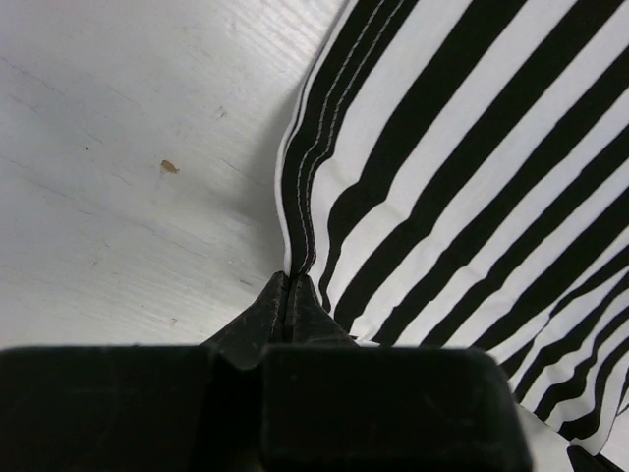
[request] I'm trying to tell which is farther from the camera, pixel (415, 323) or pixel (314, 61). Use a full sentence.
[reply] Looking at pixel (415, 323) and pixel (314, 61), the one further back is pixel (415, 323).
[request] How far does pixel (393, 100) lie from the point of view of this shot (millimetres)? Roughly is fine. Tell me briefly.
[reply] In camera coordinates, pixel (393, 100) has a depth of 157 mm.
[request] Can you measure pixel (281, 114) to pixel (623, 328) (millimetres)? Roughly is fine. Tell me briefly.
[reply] distance from pixel (281, 114) to pixel (623, 328) is roughly 311 mm
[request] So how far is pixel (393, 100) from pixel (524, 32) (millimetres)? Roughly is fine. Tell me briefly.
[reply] As the crow flies, pixel (393, 100) to pixel (524, 32) is 60 mm.
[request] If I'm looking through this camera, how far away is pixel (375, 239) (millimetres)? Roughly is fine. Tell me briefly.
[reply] Looking through the camera, pixel (375, 239) is about 190 mm away.
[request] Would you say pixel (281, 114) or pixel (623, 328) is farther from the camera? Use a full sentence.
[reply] In terms of distance to the camera, between pixel (281, 114) and pixel (623, 328) the larger belongs to pixel (623, 328).
